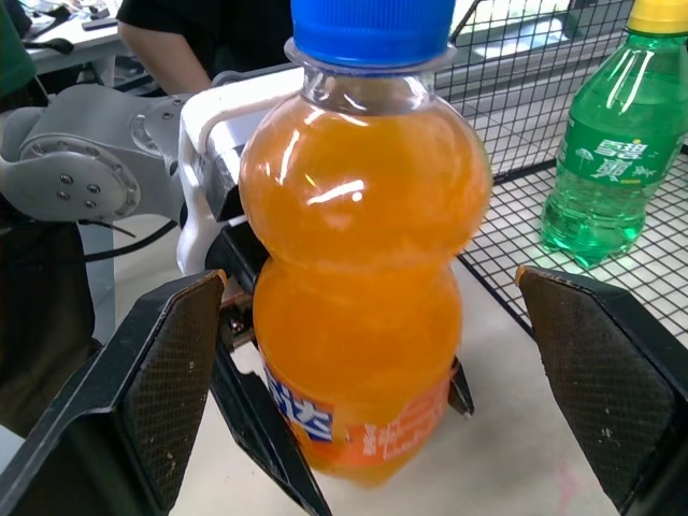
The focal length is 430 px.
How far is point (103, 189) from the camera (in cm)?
20.8
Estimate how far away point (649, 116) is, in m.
0.226
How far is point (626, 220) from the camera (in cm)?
26.9
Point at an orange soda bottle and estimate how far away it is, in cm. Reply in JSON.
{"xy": [367, 180], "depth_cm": 7.9}
